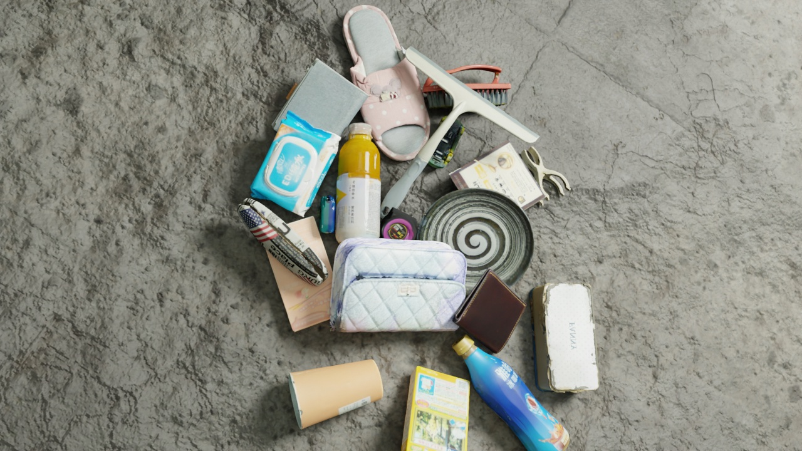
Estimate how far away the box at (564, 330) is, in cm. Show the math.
Endpoints: (560, 283), (568, 392)
True size ≈ 17.3 cm
Size in pixels = √((568 - 560)² + (392 - 283)²) = 109 px
Focal length ≈ 570 px
Depth = focal length × true size / size in pixels = 570 × 17.3 / 109 = 90.5 cm
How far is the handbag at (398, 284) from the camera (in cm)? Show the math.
Endpoints: (331, 284), (465, 284)
True size ≈ 19.5 cm
Size in pixels = 465 - 331 = 134 px
Depth = focal length × true size / size in pixels = 570 × 19.5 / 134 = 82.9 cm
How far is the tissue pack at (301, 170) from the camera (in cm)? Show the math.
Endpoints: (314, 126), (277, 204)
True size ≈ 12.9 cm
Size in pixels = √((314 - 277)² + (204 - 126)²) = 86 px
Depth = focal length × true size / size in pixels = 570 × 12.9 / 86 = 85.5 cm
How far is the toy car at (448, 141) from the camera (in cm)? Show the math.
Endpoints: (460, 121), (434, 168)
True size ≈ 8.9 cm
Size in pixels = √((460 - 434)² + (168 - 121)²) = 54 px
Depth = focal length × true size / size in pixels = 570 × 8.9 / 54 = 93.9 cm
